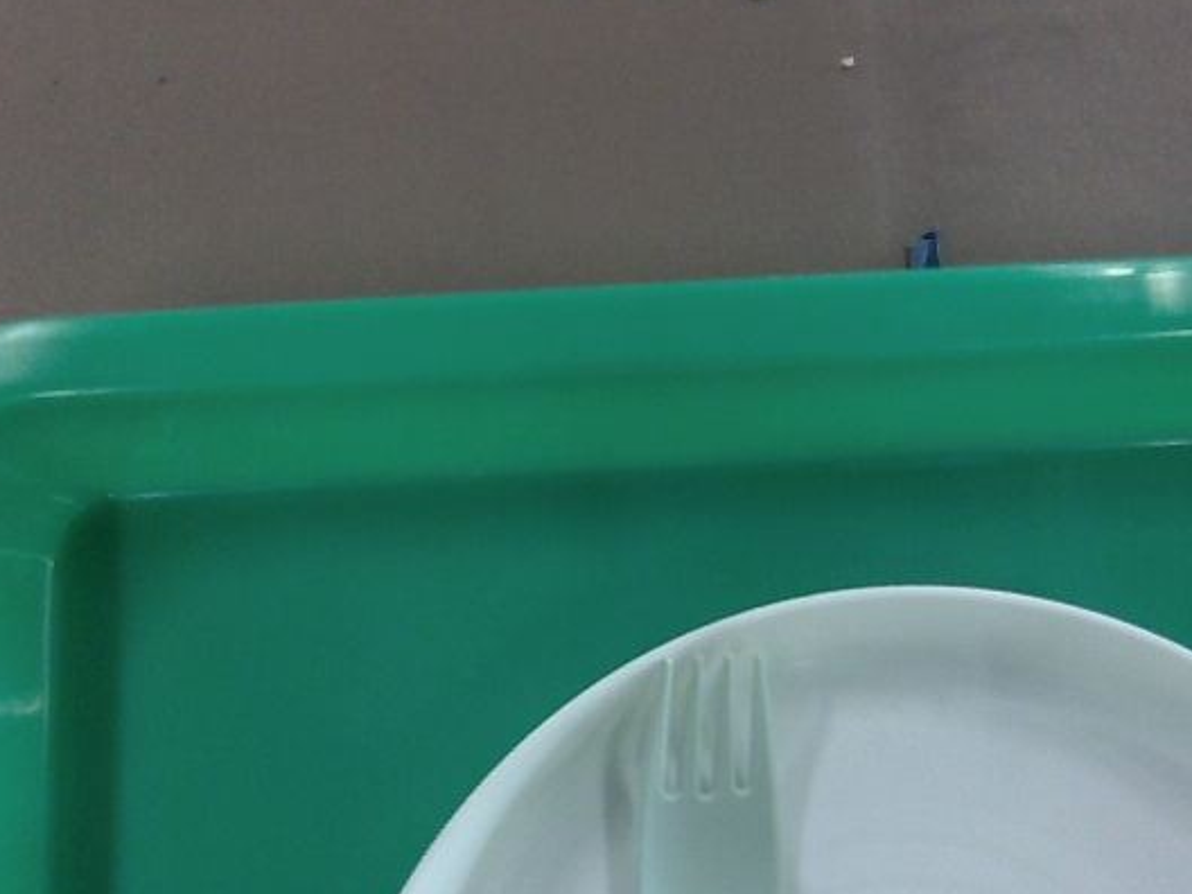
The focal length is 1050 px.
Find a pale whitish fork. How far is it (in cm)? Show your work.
Location: (712, 881)
Edge pixels: (642, 855), (779, 855)
Size in the image = 779 - 642 = 137 px
True size ≈ 2.3 cm
Depth = focal length * true size / size in the image = 1050 * 2.3 / 137 = 17.6 cm
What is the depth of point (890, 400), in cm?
17.3
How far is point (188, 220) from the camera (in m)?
0.202
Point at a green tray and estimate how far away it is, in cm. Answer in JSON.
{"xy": [272, 565], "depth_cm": 18.7}
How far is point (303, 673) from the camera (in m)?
0.185
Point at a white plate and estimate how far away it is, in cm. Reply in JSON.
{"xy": [1068, 843], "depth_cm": 17.8}
